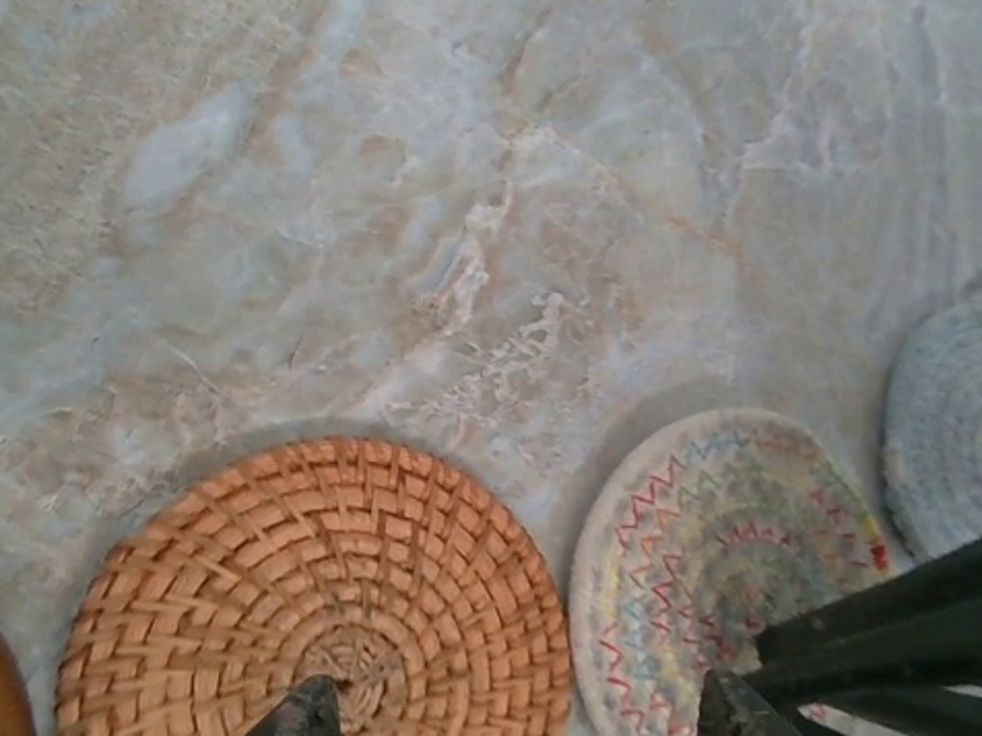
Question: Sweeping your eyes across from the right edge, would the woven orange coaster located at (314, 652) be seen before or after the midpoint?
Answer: after

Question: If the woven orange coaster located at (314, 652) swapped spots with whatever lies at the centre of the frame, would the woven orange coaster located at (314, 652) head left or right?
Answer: right

